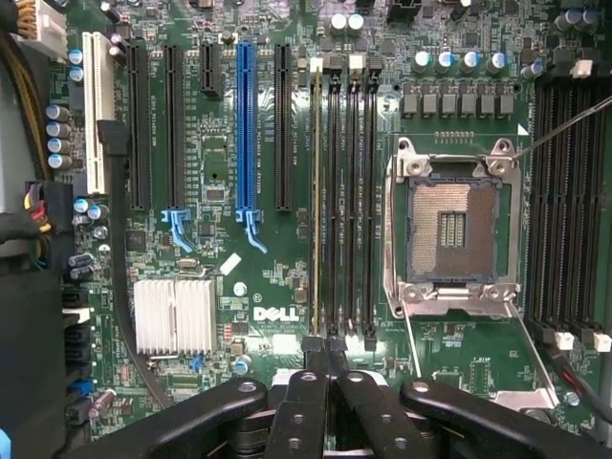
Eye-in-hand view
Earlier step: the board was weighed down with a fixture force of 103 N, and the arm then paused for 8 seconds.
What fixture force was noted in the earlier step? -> The fixture force noted earlier was 103 N.
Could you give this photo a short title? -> Robot gripper over a Dell motherboard
Does the open CPU socket @ [452, 229] measure less than 0.037 metres from side to side? Reply YES or NO. -> NO
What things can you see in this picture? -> Dell motherboard, CPU socket, memory slots, expansion slots, white heatsink, capacitors, cables, black gripper
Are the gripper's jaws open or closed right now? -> Closed, or very nearly so
